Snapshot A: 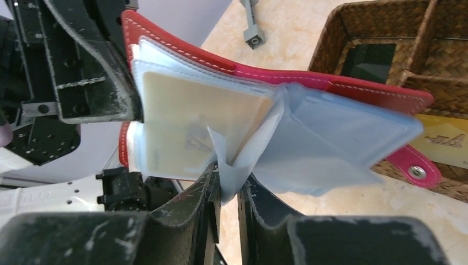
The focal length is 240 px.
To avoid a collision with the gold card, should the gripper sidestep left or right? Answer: left
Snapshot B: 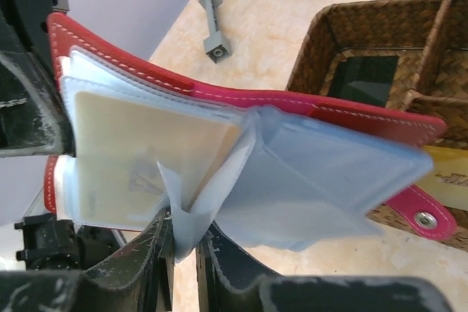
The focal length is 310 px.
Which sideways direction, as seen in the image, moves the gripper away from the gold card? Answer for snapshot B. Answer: left
